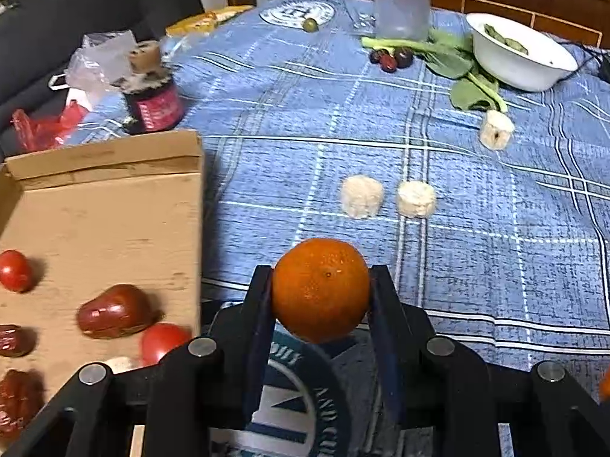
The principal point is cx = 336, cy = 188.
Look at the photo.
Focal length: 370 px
The camera defines the axes x right, y down, z forward. What's the position of the tangerine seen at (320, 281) relative to it in cm?
Answer: [0.0, 2.9, 10.3]
